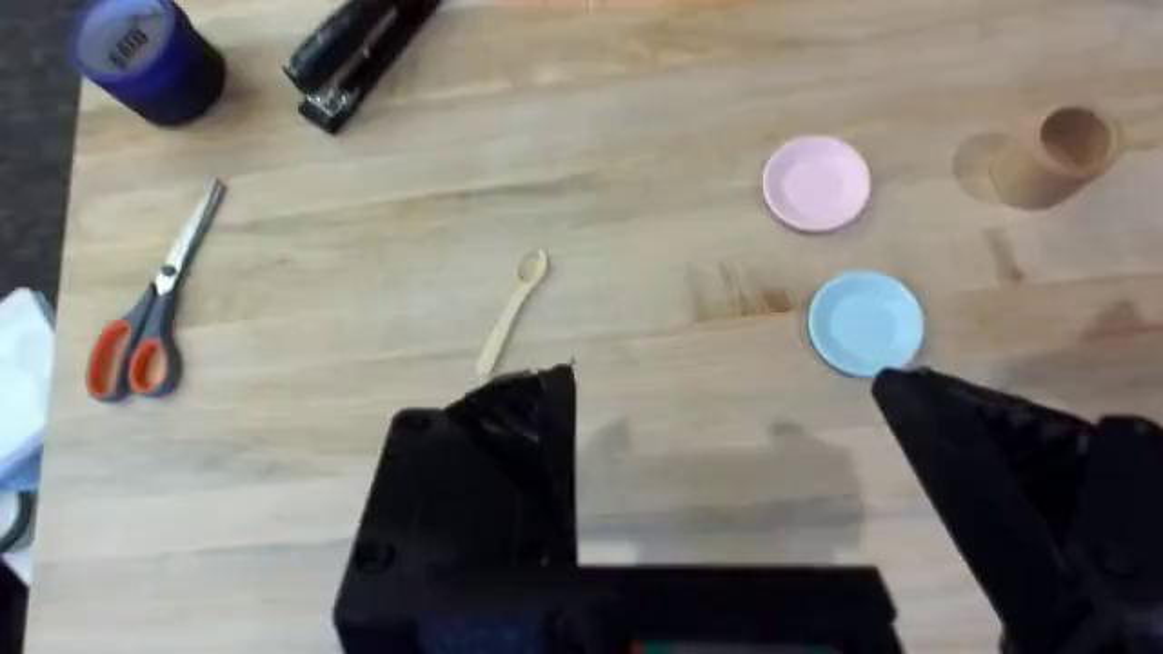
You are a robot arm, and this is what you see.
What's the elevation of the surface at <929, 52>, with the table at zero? 0.000 meters
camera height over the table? 0.497 meters
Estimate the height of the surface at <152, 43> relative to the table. 0.071 meters
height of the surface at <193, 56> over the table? 0.045 meters
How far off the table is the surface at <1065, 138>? 0.033 meters
